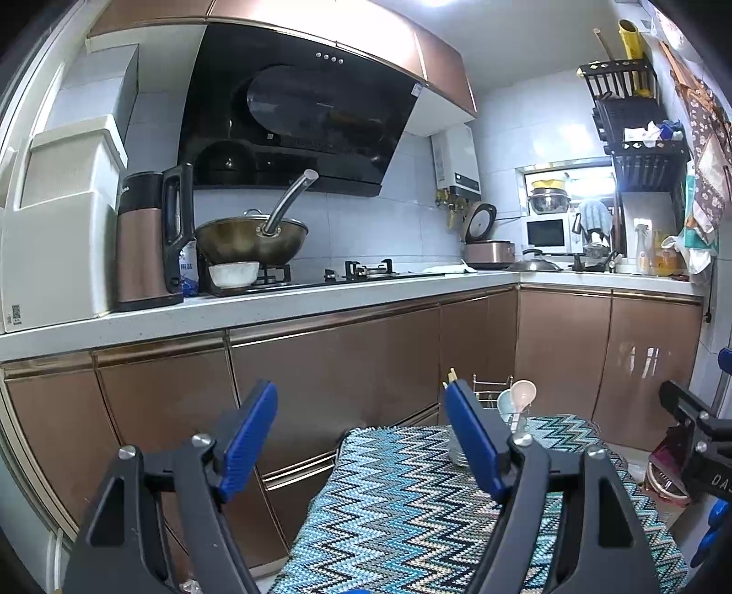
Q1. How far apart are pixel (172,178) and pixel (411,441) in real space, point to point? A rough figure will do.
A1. Estimated: 0.72 metres.

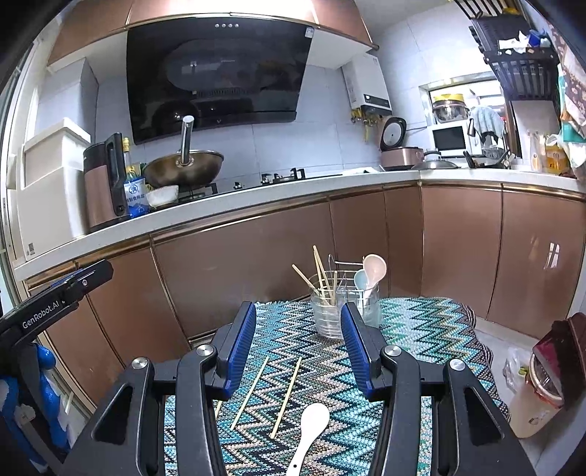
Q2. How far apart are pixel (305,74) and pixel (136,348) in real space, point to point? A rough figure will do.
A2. Estimated: 1.71 metres.

